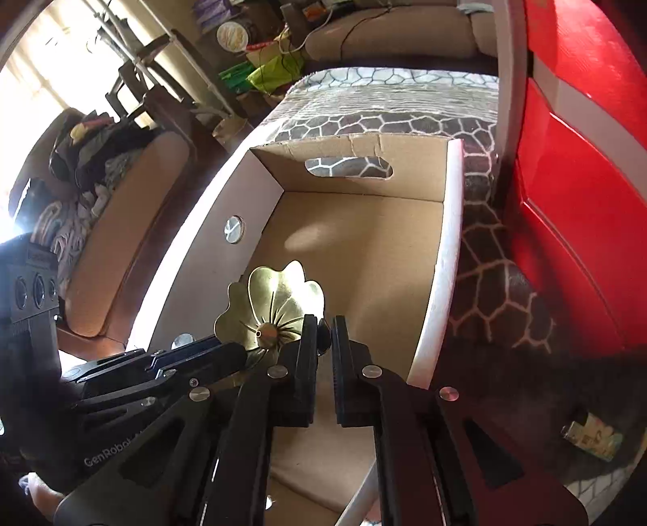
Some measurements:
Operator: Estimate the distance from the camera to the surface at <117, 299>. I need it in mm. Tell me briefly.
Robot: Roughly 566 millimeters from the viewpoint.
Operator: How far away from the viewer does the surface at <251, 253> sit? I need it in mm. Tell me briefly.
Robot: The camera is 229 millimeters from the surface at <251, 253>.
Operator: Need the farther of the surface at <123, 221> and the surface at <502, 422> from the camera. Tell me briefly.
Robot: Looks like the surface at <123, 221>.
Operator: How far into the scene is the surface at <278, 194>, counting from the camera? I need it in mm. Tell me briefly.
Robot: Roughly 245 millimeters from the viewpoint.
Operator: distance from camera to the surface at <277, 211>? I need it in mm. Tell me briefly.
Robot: Depth: 241 millimeters.
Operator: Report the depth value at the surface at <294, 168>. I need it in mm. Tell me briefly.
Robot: About 211 millimeters.
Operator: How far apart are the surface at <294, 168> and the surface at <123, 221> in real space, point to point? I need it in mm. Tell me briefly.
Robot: I'd say 683 millimeters.
